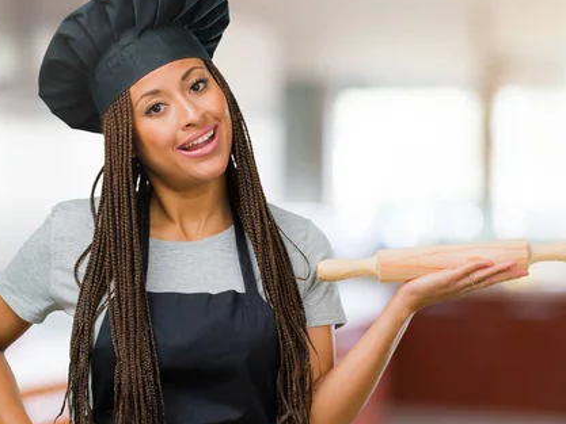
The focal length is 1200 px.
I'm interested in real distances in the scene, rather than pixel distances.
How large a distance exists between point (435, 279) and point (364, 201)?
658 cm

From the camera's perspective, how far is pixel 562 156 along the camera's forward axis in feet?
23.9

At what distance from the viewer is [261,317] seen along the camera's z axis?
1380 millimetres

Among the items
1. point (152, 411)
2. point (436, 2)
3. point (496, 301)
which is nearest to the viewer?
point (152, 411)

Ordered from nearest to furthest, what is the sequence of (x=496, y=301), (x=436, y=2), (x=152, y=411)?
(x=152, y=411)
(x=496, y=301)
(x=436, y=2)

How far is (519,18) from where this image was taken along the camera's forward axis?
722cm

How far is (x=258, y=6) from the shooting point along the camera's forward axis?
735 cm

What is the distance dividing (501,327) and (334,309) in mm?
4833

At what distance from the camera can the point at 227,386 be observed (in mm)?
1369

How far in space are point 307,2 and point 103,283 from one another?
6187 mm

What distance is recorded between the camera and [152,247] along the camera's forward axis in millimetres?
1449

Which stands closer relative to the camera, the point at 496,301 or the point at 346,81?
the point at 496,301

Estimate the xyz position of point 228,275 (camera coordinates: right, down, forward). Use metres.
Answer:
(-0.06, 0.08, 1.42)

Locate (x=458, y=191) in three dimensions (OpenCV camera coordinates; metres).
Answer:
(1.09, -0.13, 7.58)

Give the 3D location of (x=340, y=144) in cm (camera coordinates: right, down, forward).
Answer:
(37, -44, 793)

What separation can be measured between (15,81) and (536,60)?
3930 mm

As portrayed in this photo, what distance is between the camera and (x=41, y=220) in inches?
186

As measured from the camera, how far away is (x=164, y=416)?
1.38 m

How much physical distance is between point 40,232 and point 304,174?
6.60 metres

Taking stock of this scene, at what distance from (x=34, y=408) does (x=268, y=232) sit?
1.45 meters

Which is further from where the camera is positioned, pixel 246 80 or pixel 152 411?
pixel 246 80

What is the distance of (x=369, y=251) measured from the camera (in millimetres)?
7477

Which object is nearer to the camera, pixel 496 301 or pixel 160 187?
pixel 160 187
